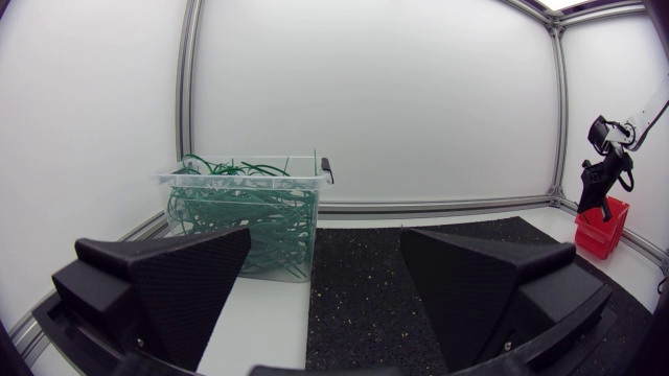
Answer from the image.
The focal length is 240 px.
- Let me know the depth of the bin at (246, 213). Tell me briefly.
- Approximately 30.7 centimetres.
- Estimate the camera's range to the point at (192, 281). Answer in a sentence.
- It's 6.5 centimetres away.
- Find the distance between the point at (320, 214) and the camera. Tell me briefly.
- 60.8 centimetres from the camera.
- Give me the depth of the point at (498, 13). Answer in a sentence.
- It's roughly 52.0 centimetres from the lens.
